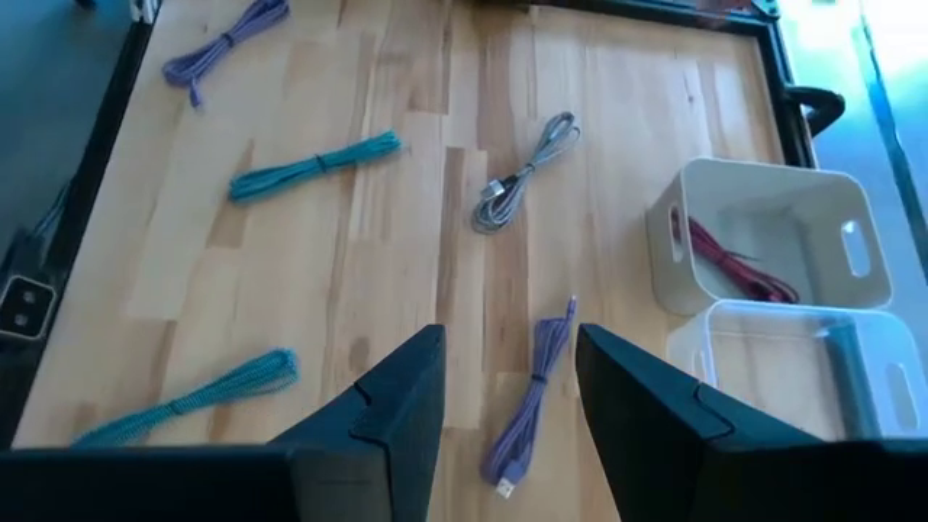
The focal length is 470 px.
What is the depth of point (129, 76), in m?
0.471
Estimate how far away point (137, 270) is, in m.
0.410
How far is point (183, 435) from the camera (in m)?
0.374
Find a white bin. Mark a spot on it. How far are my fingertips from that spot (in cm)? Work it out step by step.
Where the fingertips would meet: pixel (518, 342), depth ≈ 10.9 cm
White bin: pixel (785, 215), depth ≈ 51.9 cm
Forward = object depth − fingertip depth = 51.9 − 10.9 = 41.0 cm
Right of the fingertips ≈ 33.7 cm
Down from the fingertips ≈ -7.1 cm
Distance = √(forward² + right² + down²) = √(41.0² + 33.7² + (-7.1)²) = 53.5 cm
